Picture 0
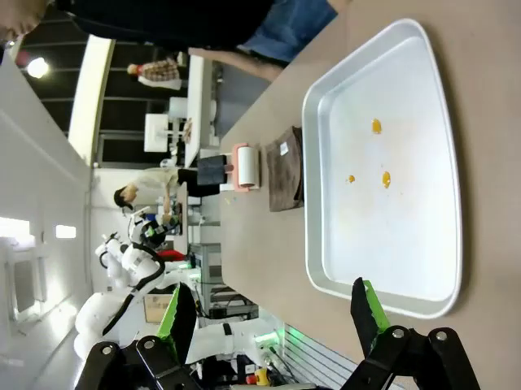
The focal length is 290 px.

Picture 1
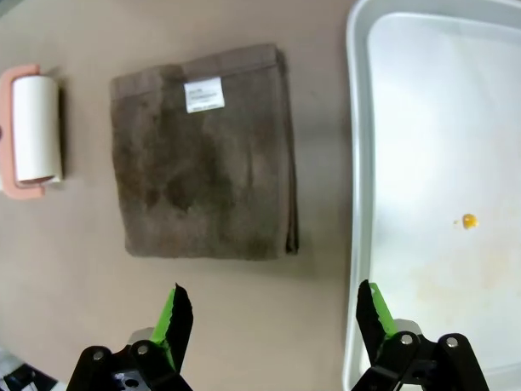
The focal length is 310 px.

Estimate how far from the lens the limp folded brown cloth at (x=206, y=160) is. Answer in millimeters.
241
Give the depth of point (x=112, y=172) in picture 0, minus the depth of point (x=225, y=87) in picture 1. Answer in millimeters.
5089
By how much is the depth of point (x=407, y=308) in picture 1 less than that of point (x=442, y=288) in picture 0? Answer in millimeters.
46
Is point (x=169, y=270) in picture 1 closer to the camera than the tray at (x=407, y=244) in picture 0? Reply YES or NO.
YES.
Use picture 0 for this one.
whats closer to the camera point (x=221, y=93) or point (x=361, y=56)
point (x=361, y=56)
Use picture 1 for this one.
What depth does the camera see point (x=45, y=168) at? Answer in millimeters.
252
